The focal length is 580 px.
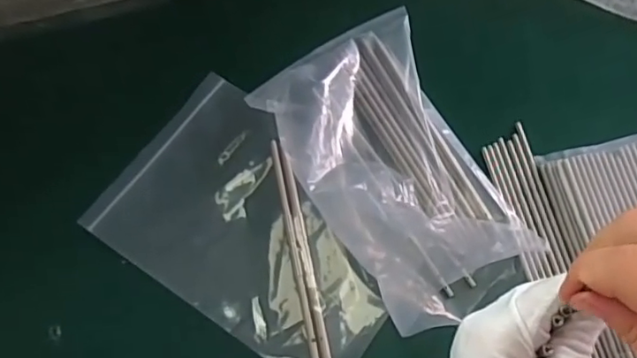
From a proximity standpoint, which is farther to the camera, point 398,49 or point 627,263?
point 398,49

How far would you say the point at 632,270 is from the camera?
0.19m

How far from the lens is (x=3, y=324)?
112.1 centimetres

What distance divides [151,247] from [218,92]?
0.17m

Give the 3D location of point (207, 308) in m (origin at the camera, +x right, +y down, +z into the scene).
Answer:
(-0.096, 0.118, 0.541)

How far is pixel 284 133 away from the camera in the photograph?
56.7 cm

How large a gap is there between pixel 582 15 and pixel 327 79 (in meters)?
0.28

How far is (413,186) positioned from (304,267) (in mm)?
125

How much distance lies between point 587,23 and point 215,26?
53.4cm

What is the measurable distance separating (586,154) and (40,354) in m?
1.06

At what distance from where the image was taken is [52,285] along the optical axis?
46.94 inches

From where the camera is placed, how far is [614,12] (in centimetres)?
57.5

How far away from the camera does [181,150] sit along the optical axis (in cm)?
60.4

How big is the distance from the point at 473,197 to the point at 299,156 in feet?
0.55

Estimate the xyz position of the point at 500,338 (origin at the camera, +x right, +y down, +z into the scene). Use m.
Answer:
(0.083, 0.072, 0.249)

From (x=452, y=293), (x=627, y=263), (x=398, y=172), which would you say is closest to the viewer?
(x=627, y=263)

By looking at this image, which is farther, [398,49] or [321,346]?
[398,49]

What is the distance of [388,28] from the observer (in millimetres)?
608

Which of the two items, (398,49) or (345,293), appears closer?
(345,293)

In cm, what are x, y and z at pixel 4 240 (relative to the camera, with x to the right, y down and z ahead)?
(-55.1, 11.6, 115.3)

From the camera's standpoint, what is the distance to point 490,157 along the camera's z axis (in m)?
0.54

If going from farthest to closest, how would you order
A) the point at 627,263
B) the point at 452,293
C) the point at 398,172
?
the point at 398,172 → the point at 452,293 → the point at 627,263

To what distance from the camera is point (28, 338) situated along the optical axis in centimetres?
115.3
